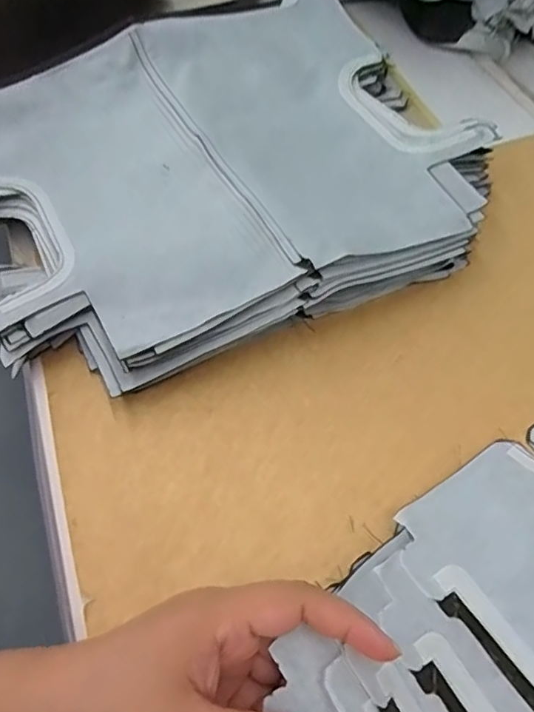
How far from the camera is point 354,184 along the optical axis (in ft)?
1.334

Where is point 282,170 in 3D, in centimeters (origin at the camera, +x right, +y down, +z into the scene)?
(1.1, -12.8, 42.2)

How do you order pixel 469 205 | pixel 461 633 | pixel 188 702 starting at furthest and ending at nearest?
pixel 469 205 → pixel 461 633 → pixel 188 702

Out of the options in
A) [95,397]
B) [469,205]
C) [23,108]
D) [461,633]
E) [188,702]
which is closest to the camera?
[188,702]

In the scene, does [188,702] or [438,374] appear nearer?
[188,702]

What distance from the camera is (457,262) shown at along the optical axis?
42.1 centimetres

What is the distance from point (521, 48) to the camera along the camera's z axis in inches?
23.37

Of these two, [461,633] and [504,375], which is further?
[504,375]

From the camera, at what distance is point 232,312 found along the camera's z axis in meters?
0.343

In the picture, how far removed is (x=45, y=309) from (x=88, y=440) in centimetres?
8.3

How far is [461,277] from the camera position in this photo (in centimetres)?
42.2

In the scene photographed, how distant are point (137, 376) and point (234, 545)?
11.3cm

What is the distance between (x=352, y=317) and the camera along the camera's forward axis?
396mm

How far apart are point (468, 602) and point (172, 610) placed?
0.485ft

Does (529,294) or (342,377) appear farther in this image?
(529,294)

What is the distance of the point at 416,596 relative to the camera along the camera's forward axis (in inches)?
10.58

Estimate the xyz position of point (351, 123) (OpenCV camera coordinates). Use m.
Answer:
(0.063, -0.172, 0.457)

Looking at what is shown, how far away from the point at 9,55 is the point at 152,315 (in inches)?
13.03

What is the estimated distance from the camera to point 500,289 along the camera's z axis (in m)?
0.421

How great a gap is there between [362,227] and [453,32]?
329mm

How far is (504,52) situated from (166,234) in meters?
0.406

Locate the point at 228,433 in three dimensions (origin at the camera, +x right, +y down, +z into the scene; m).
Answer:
(-0.023, 0.047, 0.341)

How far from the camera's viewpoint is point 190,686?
0.665ft
